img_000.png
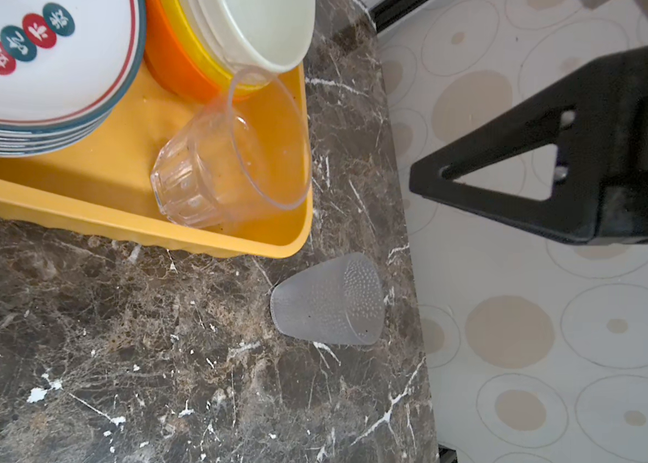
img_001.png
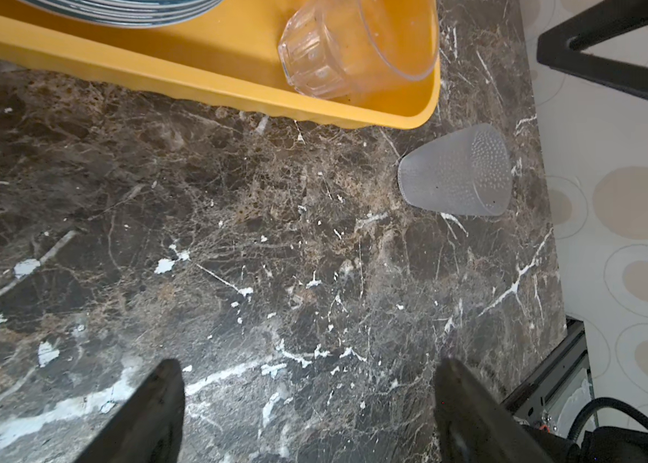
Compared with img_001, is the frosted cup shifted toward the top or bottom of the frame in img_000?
bottom

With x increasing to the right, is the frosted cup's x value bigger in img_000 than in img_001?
no

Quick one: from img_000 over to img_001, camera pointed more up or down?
down

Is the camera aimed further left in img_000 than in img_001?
no

